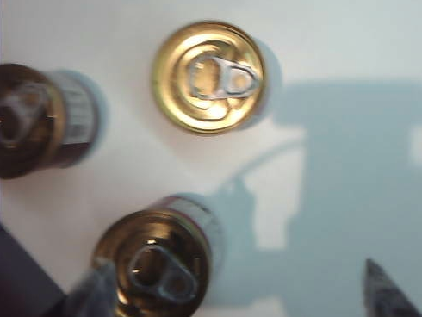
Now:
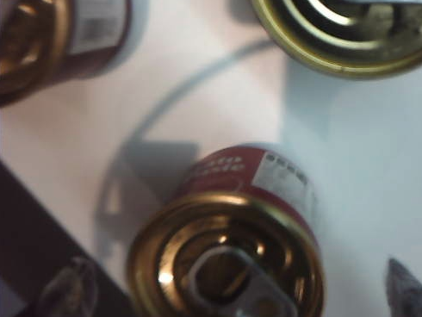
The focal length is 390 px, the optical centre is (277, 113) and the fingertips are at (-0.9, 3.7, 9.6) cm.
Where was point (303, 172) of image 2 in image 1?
[207, 209]
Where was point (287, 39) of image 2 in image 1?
[178, 119]
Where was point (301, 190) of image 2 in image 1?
[203, 215]
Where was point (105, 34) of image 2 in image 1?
[82, 134]
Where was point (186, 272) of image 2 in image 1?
[127, 266]
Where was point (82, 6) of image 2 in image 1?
[71, 118]
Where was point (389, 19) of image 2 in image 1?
[225, 106]
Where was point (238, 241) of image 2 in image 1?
[158, 242]
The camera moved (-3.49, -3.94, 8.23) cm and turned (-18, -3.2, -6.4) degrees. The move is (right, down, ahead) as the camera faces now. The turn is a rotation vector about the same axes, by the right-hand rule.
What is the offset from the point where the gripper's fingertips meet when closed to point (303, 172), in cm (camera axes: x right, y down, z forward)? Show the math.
Match in image 1: (207, 209)
Lens distortion: small
With the camera's turn undone = (207, 209) rotated by (18, 3.2, 6.4) degrees = (228, 78)
Disparity in y = 78 - 172 = -94 px
Pixels from centre = 78 - 113 = -35 px
Depth = (focal length * move down - pixels from centre * move ahead) / disparity = (390 * (-3.94) - (-35) * 8.23) / (-94) = (-1536.6 - (-288.05)) / (-94) = -1248.55 / (-94) = 13.3 cm
Right of the camera = (x - centre x) * depth / focal length = (303 - 277) * 13.3 / 390 = 0.9 cm
Down from the camera = (y - centre y) * depth / focal length = (172 - 113) * 13.3 / 390 = 2.0 cm
Offset = (right, down, depth) - fingertips = (0.9, 2.0, 13.3) - (-0.9, 3.7, 9.6) = (1.8, -1.7, 3.7) cm
Would the fingertips close on that exact spot? no
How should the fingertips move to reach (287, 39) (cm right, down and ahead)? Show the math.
Match in image 1: (178, 119)
Lens distortion: small
With the camera's turn undone = (178, 119) rotated by (18, 3.2, 6.4) degrees = (204, -17)
Disparity in x = 204 - 287 = -83 px
Pixels from centre = 204 - 277 = -73 px
Depth = (focal length * move right - pixels from centre * move ahead) / disparity = (390 * (-3.49) - (-73) * 8.23) / (-83) = (-1361.1 - (-600.79)) / (-83) = -760.31 / (-83) = 9.2 cm
Right of the camera = (x - centre x) * depth / focal length = (287 - 277) * 9.2 / 390 = 0.2 cm
Down from the camera = (y - centre y) * depth / focal length = (39 - 113) * 9.2 / 390 = -1.7 cm
Offset = (right, down, depth) - fingertips = (0.2, -1.7, 9.2) - (-0.9, 3.7, 9.6) = (1.1, -5.4, -0.4) cm
Would the fingertips close on that exact spot? no
